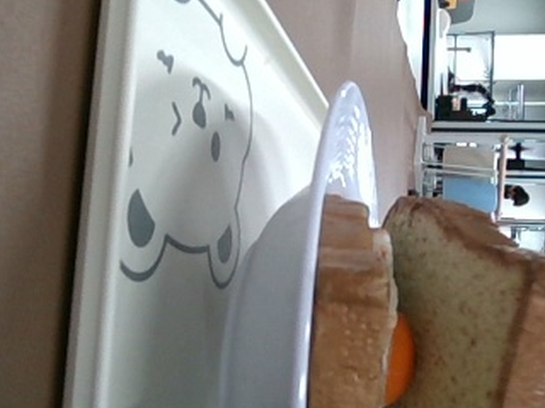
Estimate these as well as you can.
depth from camera for the surface at <414, 300>
21.2 centimeters

Can you measure the surface at <235, 310> to the surface at <418, 136>?
112.1 centimeters

Please tell me whether the surface at <416, 126> or the surface at <171, 67> is farther from the camera.
the surface at <416, 126>

Can you tell how far the surface at <418, 136> is from the camera?
126.2 centimeters

What's the depth to the surface at <276, 308>?
16.1 centimeters

quick check: the surface at <235, 310> or the surface at <476, 187> closer to cam?
the surface at <235, 310>

The surface at <416, 126> from the surface at <414, 300>, distance?
107.4 centimeters

